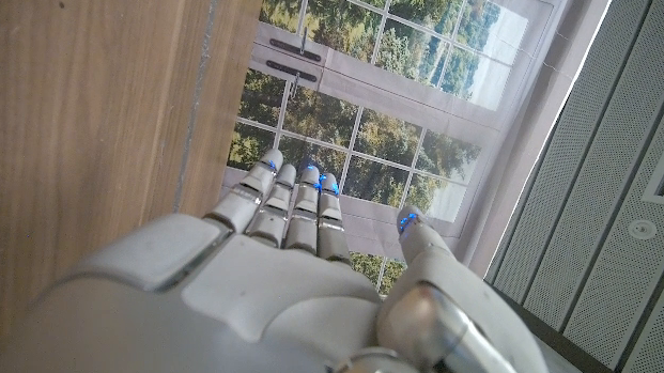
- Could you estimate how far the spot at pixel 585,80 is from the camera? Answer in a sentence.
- The range from the camera to the spot at pixel 585,80 is 48.3 inches.
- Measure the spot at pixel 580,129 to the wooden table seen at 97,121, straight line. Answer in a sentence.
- The wooden table seen at 97,121 lies at a distance from the spot at pixel 580,129 of about 69.8 inches.
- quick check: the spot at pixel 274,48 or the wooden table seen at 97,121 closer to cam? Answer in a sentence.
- Of the spot at pixel 274,48 and the wooden table seen at 97,121, the one in front from the camera's view is the wooden table seen at 97,121.
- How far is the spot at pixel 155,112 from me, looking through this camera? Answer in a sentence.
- The camera is separated from the spot at pixel 155,112 by 10.4 inches.
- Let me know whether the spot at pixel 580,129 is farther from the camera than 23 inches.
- yep
